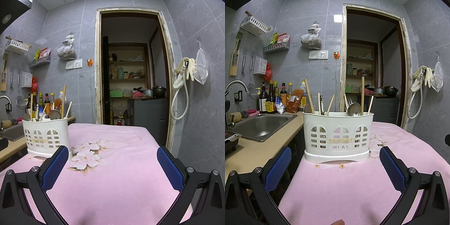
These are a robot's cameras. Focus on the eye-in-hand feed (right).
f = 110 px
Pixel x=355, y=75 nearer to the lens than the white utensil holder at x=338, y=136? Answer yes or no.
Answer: No.
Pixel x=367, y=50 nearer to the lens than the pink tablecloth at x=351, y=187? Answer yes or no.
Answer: No.
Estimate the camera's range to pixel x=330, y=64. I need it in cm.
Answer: About 87 cm from the camera.
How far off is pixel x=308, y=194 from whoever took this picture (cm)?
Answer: It's roughly 15 cm from the lens.
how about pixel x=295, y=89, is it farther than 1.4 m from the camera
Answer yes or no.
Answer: No.
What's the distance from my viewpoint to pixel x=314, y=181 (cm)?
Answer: Roughly 19 cm from the viewpoint.
